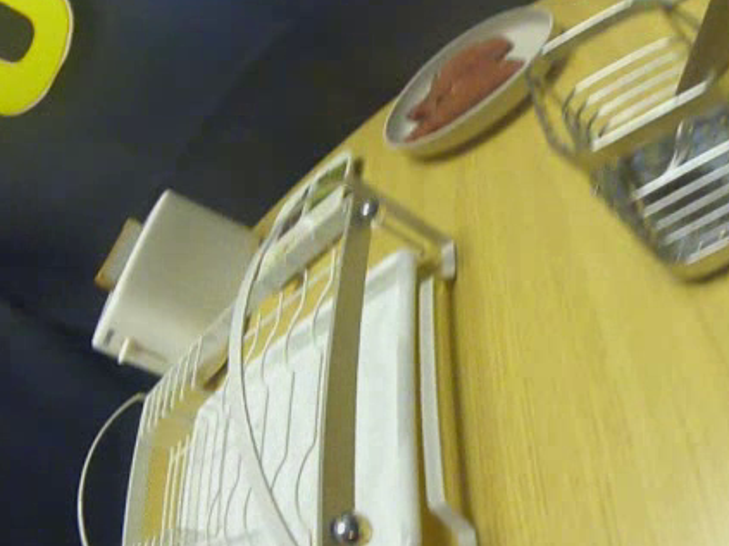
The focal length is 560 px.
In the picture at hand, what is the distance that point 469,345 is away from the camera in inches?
12.55

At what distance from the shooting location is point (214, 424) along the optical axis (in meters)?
0.555

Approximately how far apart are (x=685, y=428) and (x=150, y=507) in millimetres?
692

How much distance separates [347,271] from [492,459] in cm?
14.0

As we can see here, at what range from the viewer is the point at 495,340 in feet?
0.996

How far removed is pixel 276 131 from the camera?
76.1cm

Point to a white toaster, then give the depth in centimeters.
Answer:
[173, 279], 63.2 centimeters

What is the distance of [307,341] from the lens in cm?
47.1

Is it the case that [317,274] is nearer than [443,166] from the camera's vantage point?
No

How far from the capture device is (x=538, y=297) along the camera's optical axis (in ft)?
0.964

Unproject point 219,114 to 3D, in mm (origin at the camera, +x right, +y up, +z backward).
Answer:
(-213, 252, -744)

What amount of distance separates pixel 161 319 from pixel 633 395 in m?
0.516

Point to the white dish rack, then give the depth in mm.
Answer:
(293, 419), 427 mm

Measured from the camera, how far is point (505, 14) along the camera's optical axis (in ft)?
1.639

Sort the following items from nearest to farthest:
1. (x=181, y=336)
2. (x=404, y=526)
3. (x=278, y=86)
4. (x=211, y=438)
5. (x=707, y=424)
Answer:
(x=707, y=424), (x=404, y=526), (x=211, y=438), (x=181, y=336), (x=278, y=86)

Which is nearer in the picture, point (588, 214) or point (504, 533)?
point (504, 533)

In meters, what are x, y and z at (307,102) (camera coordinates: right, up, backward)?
(-0.089, 0.259, -0.725)

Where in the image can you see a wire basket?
(690, 171)

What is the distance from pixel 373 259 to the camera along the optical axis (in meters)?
0.472

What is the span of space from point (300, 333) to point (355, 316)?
197 mm
